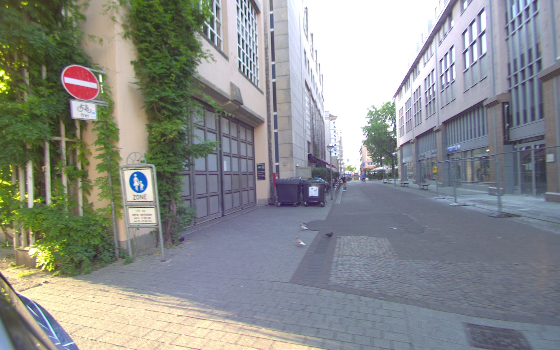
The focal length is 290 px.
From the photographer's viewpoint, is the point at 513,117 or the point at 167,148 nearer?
the point at 167,148

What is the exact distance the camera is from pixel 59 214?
5098 mm

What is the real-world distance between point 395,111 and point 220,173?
44.3 meters

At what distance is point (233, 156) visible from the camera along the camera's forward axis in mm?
13039

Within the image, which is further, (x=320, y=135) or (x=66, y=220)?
(x=320, y=135)

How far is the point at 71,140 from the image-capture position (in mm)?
5724

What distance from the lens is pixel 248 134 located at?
50.0 feet

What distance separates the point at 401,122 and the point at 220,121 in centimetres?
3890

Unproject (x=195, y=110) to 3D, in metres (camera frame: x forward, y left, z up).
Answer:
(7.06, 1.95, 1.49)

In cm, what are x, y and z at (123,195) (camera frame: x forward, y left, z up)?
(516, 270, -37)

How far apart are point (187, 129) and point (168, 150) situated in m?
0.68

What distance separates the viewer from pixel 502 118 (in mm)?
15960

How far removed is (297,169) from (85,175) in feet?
43.2

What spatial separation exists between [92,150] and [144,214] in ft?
6.46

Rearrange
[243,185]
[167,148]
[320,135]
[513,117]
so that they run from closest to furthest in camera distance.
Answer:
[167,148] → [243,185] → [513,117] → [320,135]

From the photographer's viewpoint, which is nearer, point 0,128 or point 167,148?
point 0,128

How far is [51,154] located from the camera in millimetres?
5507

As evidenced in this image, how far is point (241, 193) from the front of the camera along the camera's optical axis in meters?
13.8

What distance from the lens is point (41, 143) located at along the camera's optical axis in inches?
198

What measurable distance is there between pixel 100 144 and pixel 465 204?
13454 millimetres

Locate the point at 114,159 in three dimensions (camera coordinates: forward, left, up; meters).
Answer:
(5.53, 3.06, 0.26)

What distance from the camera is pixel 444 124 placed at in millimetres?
25983

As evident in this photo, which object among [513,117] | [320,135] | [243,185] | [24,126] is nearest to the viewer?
[24,126]
